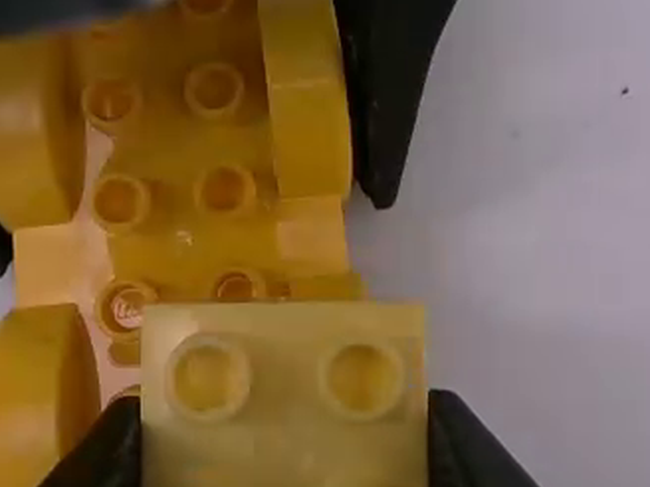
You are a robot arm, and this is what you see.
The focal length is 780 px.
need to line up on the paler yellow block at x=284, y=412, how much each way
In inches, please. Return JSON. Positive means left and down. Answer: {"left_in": 0.0, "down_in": -0.3}
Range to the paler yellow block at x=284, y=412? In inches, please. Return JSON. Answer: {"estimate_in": 3.5}
